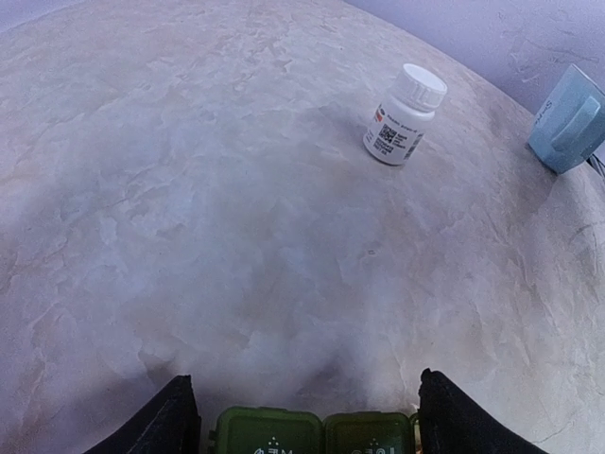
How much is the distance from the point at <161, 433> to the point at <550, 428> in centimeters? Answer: The distance from the point at <161, 433> to the point at <550, 428> is 18.4 cm.
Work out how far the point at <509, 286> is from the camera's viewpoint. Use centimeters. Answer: Judging by eye, the point at <509, 286> is 17.2 cm from the camera.
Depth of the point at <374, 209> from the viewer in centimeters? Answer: The depth at the point at <374, 209> is 17.5 cm.
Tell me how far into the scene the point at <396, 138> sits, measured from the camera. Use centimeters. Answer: The depth at the point at <396, 138> is 18.7 cm.
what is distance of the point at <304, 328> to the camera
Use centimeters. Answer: Seen from the camera, the point at <304, 328> lies at a depth of 12.5 cm.
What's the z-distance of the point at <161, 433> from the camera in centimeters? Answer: Judging by eye, the point at <161, 433> is 6.7 cm from the camera.
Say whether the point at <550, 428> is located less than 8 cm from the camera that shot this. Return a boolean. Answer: False
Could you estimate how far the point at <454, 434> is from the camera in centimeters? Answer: The camera sees the point at <454, 434> at a depth of 6.8 cm.
